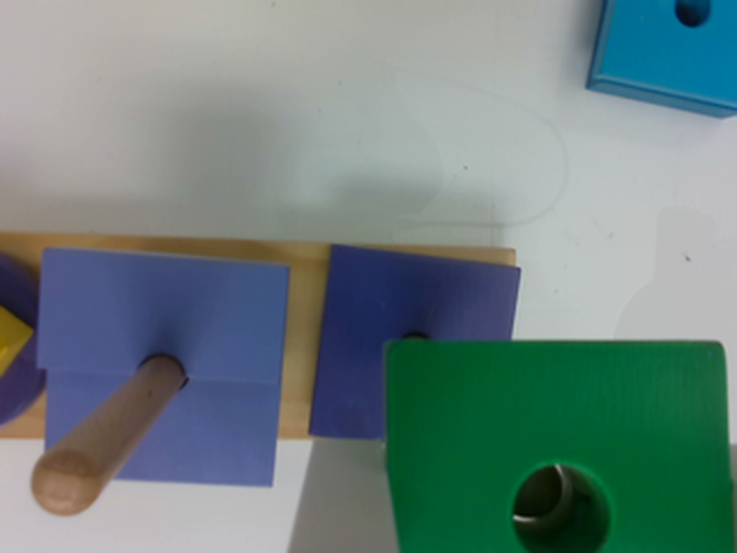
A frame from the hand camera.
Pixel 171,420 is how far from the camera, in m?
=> Approximately 0.235 meters.
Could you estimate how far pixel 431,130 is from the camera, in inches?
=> Approximately 12.5 inches.
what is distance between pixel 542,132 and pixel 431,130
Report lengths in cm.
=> Approximately 5.1 centimeters.
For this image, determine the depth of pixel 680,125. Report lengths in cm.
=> Approximately 32.8 centimeters.
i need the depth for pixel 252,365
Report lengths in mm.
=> Approximately 230 millimeters.
